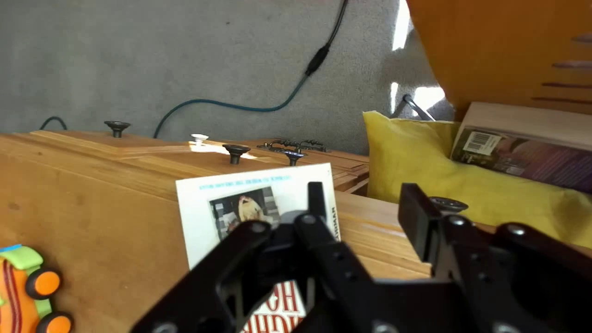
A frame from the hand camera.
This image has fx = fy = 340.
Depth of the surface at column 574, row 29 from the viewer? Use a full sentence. The camera is 8.4 in from the surface at column 574, row 29.
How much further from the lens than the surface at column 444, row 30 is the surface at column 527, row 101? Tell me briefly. 4.0 in behind.
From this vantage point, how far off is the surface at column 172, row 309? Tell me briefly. Looks like 3.2 in.
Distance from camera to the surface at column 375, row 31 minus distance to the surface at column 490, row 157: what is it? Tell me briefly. The surface at column 375, row 31 is 19.7 in farther back.
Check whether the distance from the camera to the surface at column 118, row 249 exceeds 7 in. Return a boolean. True
